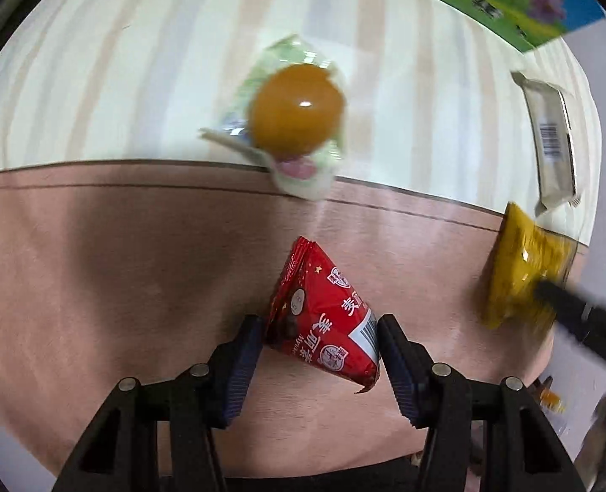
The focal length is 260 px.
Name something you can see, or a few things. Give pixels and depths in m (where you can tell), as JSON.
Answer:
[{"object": "barcode", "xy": [551, 142]}, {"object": "red triangular foil snack packet", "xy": [325, 324], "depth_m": 0.096}, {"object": "cream striped cloth", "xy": [105, 70]}, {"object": "pink cloth", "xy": [105, 281], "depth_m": 0.105}]

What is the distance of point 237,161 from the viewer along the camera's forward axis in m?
0.106

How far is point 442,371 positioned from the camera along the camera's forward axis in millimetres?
69

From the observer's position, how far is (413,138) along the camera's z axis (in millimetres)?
115

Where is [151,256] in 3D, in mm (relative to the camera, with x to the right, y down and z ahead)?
(-72, 5, 108)

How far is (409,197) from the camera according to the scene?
0.394 ft

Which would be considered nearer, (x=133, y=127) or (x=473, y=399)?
(x=473, y=399)

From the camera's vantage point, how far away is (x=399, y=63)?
4.26 inches

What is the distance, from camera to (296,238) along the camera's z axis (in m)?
0.117

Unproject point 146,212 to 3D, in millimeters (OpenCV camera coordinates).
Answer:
(-73, -16, 104)

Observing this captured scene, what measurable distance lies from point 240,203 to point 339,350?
7.4cm

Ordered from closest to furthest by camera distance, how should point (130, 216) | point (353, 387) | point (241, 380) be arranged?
1. point (241, 380)
2. point (130, 216)
3. point (353, 387)

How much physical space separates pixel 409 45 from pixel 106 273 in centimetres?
20.6

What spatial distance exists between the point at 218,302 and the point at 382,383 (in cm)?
12.1

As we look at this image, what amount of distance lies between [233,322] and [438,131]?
5.76 inches

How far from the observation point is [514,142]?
4.83 inches

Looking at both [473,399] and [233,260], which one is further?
[233,260]

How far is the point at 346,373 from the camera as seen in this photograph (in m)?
0.092
